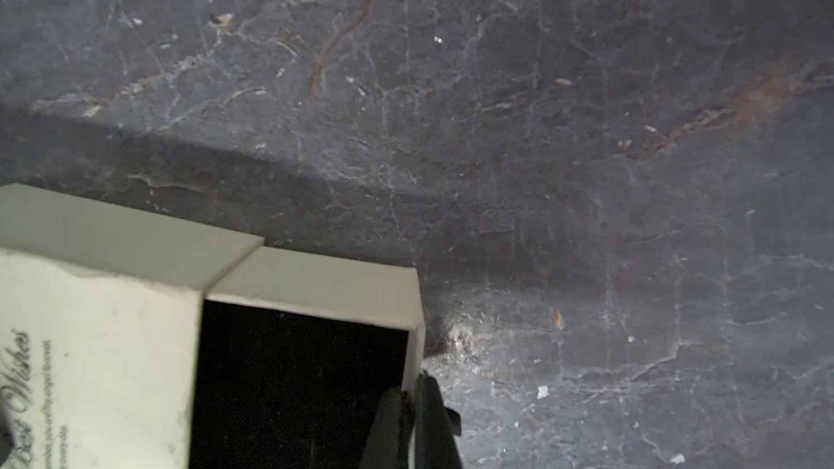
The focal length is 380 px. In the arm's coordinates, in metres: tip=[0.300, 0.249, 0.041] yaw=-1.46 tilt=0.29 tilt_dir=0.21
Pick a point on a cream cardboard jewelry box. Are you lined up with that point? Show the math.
Cream cardboard jewelry box: at (43, 300)
Going straight down, the gripper lands at: (410, 348)
Error right in the picture ~ -0.083 m
Error up in the picture ~ 0.029 m
Picture right, in the arm's axes = (cos(yaw), sin(yaw)) = (cos(-1.46), sin(-1.46)) = (0.111, -0.994)
Picture up, in the arm's axes = (-sin(yaw), cos(yaw)) = (0.994, 0.111)
Move = error right * picture right + error up * picture up = -0.083 * (0.111, -0.994) + 0.029 * (0.994, 0.111) = (0.020, 0.086) m
Goal = tip + move = (0.300, 0.249) + (0.020, 0.086) = (0.320, 0.335) m
Length of the move = sqrt(0.020**2 + 0.086**2) = 0.088 m
Lined up (within 0.02 m)? 0.088 >= 0.02, so no
